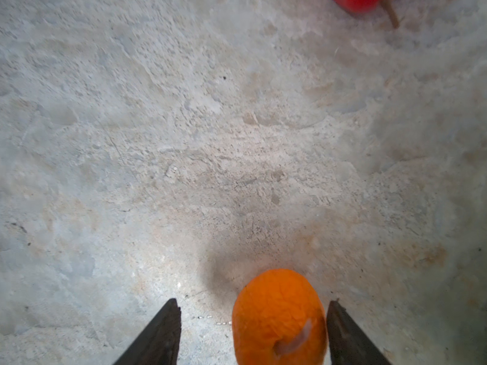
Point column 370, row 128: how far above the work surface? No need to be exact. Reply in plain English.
Relative to the work surface, the height of point column 370, row 128 is 0 centimeters.
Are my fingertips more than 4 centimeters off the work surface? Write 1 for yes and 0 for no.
0
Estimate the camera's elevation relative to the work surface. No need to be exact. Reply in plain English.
The camera is 12 centimeters above the work surface.
